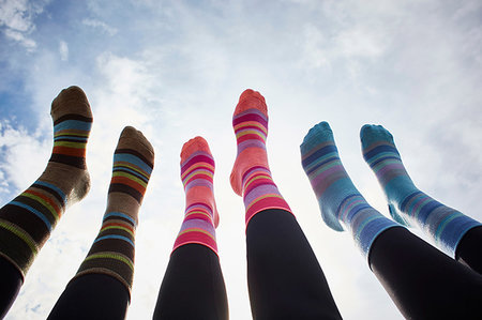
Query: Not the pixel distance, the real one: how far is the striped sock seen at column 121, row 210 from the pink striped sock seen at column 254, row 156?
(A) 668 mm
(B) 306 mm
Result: (B) 306 mm
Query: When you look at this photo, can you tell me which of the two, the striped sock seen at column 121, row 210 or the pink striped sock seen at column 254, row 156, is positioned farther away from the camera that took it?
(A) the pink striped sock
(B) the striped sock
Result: (A) the pink striped sock
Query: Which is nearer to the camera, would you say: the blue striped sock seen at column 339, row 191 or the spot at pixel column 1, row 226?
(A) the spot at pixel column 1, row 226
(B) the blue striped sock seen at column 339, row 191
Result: (A) the spot at pixel column 1, row 226
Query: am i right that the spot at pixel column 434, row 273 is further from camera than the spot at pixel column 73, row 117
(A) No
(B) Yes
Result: (A) No
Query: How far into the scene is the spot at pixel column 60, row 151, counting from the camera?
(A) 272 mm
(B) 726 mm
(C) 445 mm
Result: (B) 726 mm
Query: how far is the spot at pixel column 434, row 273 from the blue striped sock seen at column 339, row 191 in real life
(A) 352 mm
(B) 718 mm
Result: (A) 352 mm
